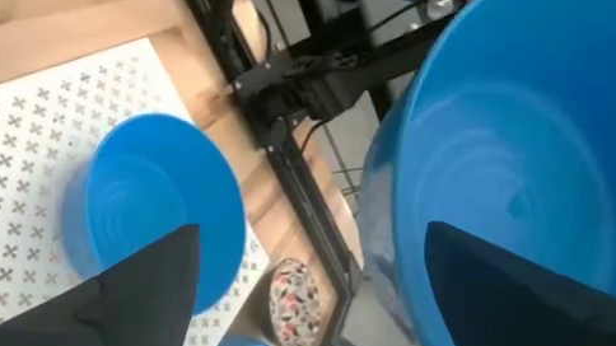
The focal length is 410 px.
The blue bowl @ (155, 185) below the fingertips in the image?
no
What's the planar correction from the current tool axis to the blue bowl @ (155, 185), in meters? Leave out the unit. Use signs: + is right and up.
[-0.091, -0.050]
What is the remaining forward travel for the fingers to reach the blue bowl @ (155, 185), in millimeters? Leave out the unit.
156
